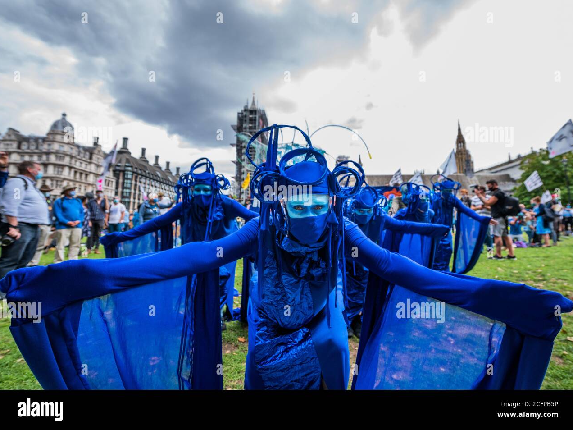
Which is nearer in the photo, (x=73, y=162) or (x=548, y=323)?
(x=548, y=323)

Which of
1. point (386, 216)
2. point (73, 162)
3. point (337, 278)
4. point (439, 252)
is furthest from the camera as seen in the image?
point (73, 162)

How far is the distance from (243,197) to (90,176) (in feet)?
198

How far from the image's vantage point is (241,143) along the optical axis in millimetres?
54352

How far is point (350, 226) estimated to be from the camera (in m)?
2.11

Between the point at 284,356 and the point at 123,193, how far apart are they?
8205cm

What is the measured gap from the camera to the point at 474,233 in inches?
229

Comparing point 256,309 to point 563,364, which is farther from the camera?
point 563,364

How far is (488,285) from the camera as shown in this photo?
147 centimetres

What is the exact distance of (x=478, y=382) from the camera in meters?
1.64

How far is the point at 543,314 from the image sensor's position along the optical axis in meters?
1.30

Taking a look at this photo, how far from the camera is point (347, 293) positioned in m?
4.17

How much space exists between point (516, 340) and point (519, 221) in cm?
1584

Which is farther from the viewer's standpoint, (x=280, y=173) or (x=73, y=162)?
(x=73, y=162)

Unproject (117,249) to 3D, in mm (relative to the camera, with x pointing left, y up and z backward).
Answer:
(2326, -474, -3789)

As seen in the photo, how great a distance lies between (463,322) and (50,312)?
237 centimetres

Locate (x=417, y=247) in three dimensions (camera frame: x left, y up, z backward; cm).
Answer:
(-219, -54, -459)

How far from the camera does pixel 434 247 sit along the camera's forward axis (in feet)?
13.7

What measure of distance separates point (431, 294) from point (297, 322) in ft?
2.96

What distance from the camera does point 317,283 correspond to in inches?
78.9

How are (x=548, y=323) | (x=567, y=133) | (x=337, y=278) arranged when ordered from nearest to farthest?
(x=548, y=323)
(x=337, y=278)
(x=567, y=133)
